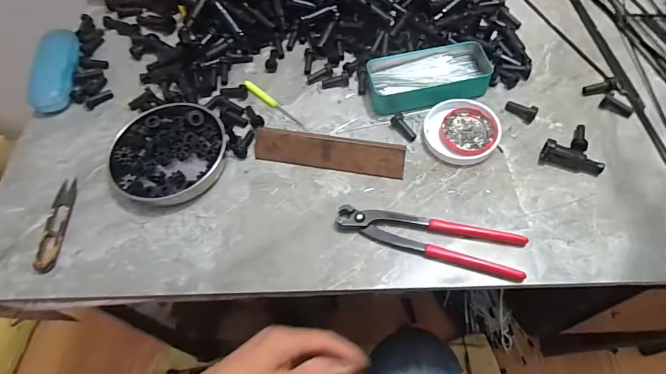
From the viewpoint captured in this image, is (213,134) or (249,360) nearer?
(249,360)

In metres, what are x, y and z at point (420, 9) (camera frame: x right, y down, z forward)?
(0.135, -0.271, 0.635)

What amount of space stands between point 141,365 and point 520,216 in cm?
115.8

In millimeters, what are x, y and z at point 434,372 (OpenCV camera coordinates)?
(139, 253, 554)

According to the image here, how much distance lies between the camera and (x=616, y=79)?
0.537m

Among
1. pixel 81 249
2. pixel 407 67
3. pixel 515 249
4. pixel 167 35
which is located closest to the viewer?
pixel 515 249

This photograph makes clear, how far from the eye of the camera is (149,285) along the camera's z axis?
1.466 feet

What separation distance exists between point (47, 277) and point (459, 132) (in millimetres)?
501

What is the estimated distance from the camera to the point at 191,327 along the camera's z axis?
1.156 meters

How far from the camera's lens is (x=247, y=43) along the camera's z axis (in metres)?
0.616

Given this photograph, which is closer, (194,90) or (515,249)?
(515,249)

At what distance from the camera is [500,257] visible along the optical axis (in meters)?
0.426

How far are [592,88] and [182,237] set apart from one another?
1.776 feet

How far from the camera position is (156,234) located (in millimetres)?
481

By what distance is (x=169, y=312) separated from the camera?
1149 millimetres

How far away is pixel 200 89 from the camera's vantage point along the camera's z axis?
22.97 inches

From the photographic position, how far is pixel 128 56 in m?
0.631

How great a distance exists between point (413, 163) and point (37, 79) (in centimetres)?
54.2

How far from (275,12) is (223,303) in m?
0.810

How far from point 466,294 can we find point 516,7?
2.549 ft

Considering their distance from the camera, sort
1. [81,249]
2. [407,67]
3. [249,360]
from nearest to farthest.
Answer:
[249,360] → [81,249] → [407,67]

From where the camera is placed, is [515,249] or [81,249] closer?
[515,249]

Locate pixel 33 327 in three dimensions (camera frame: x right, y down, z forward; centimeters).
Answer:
(-88.5, 41.8, 123.8)
